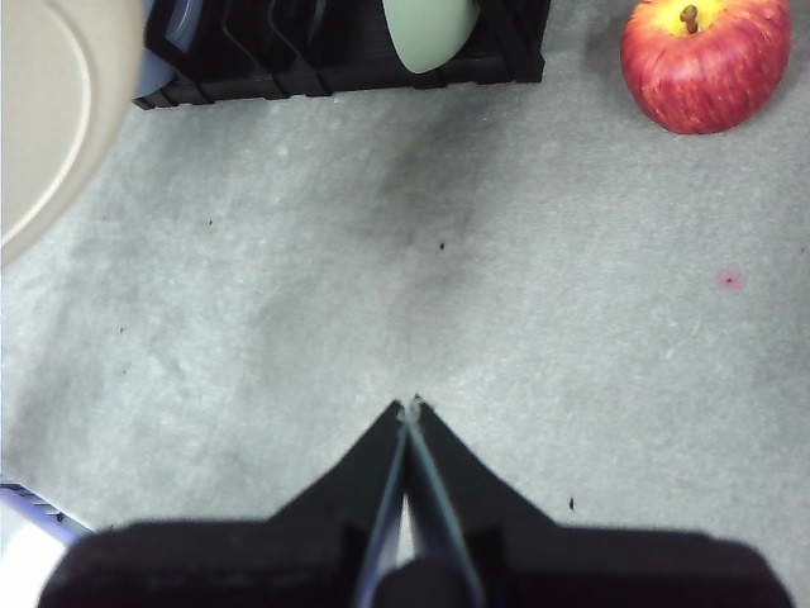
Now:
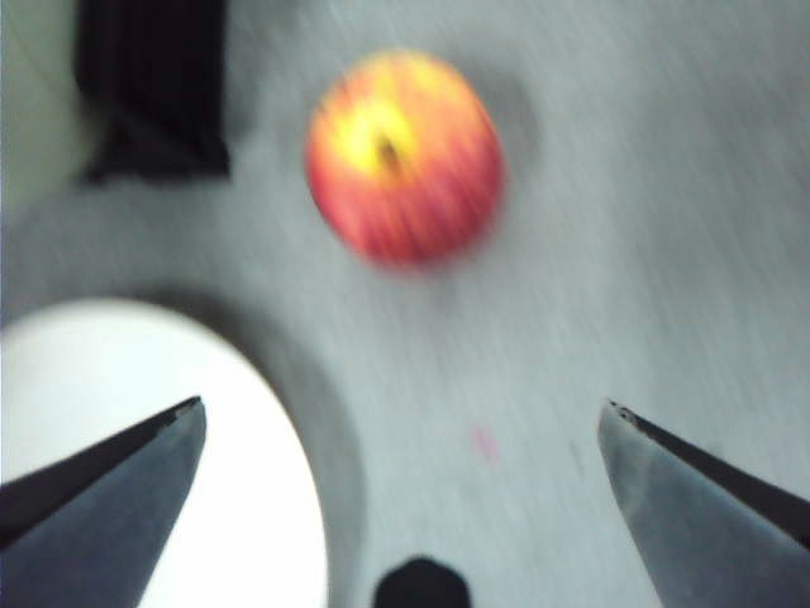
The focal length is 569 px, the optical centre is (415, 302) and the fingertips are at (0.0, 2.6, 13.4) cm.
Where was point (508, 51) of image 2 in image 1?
out of view
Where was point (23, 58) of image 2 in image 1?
out of view
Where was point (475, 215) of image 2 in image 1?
[764, 78]
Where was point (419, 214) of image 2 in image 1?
[717, 68]
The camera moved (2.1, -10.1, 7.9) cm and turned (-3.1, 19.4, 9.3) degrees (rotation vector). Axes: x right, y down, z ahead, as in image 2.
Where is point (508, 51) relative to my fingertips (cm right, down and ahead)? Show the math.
In image 1: out of view, so can't triangulate
Depth: about 25.8 cm
Right of the camera = (x - centre x) * depth / focal length = (508 - 415) * 25.8 / 569 = 4.2 cm
Down from the camera = (y - centre y) * depth / focal length = (51 - 302) * 25.8 / 569 = -11.4 cm
Offset = (right, down, depth) - fingertips = (4.2, -11.4, 25.8) - (0.0, 2.6, 13.4) = (4.2, -14.0, 12.4) cm
Is that point where the fingertips would close? no
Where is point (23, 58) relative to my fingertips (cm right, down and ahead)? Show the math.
In image 1: out of view, so can't triangulate
Depth: about 16.6 cm
Right of the camera = (x - centre x) * depth / focal length = (23 - 415) * 16.6 / 569 = -11.4 cm
Down from the camera = (y - centre y) * depth / focal length = (58 - 302) * 16.6 / 569 = -7.1 cm
Offset = (right, down, depth) - fingertips = (-11.4, -7.1, 16.6) - (0.0, 2.6, 13.4) = (-11.4, -9.7, 3.2) cm
Is that point where the fingertips would close? no
